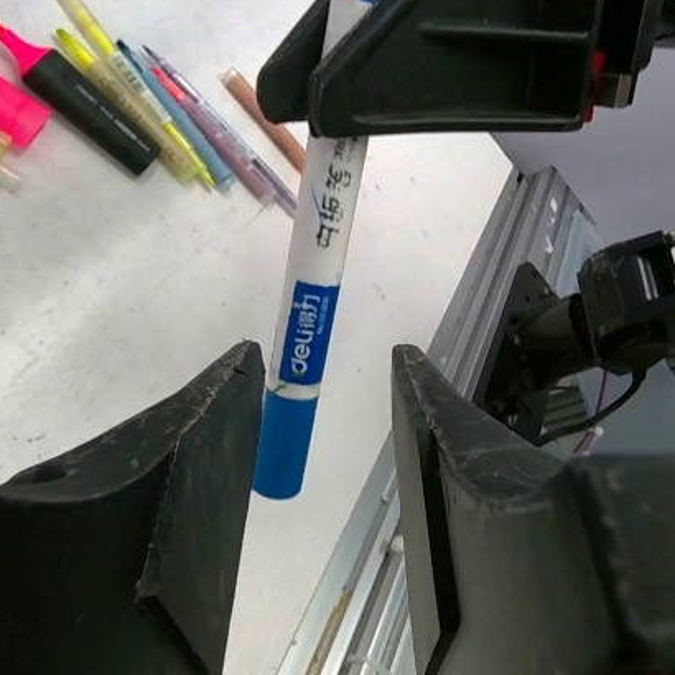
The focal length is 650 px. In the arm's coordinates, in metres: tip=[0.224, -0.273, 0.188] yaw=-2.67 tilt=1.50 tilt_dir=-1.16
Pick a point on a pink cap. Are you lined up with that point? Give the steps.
Pink cap: pixel (9, 109)
Spot straight below the gripper: (41, 507)
Offset right in the image: about -0.068 m
Offset up in the image: about 0.167 m
Image right, in the arm's axes = (cos(yaw), sin(yaw)) = (cos(-2.67), sin(-2.67)) = (-0.891, -0.454)
Image up, in the arm's axes = (-sin(yaw), cos(yaw)) = (0.454, -0.891)
Move = offset right * image right + offset up * image up = -0.068 * (-0.891, -0.454) + 0.167 * (0.454, -0.891) = (0.136, -0.118) m
New position = tip + move = (0.224, -0.273) + (0.136, -0.118) = (0.360, -0.391) m
Length of the move = sqrt(0.136^2 + (-0.118)^2) = 0.180 m
Lined up (within 0.02 m)? 0.180 >= 0.02, so no
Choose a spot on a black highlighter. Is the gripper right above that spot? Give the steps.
Black highlighter: pixel (89, 99)
Spot straight below the gripper: (41, 507)
Offset right in the image: about -0.036 m, after correcting for the viewing angle (in raw pixels, the point is right of the landing spot)
Offset up in the image: about 0.197 m
Image right, in the arm's axes = (cos(yaw), sin(yaw)) = (cos(-2.67), sin(-2.67)) = (-0.891, -0.454)
Image up, in the arm's axes = (-sin(yaw), cos(yaw)) = (0.454, -0.891)
Move = offset right * image right + offset up * image up = -0.036 * (-0.891, -0.454) + 0.197 * (0.454, -0.891) = (0.122, -0.159) m
New position = tip + move = (0.224, -0.273) + (0.122, -0.159) = (0.346, -0.432) m
Length of the move = sqrt(0.122^2 + (-0.159)^2) = 0.200 m
Lined up (within 0.02 m)? 0.200 >= 0.02, so no
